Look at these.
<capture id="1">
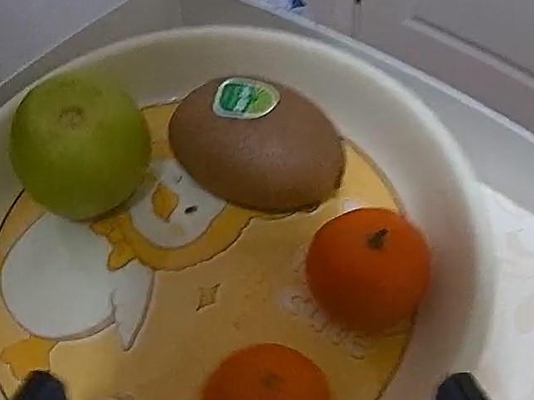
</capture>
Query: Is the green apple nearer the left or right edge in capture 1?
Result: left
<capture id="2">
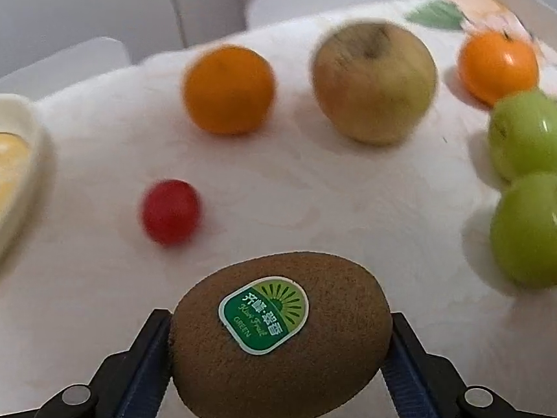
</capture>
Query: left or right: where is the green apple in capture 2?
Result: right
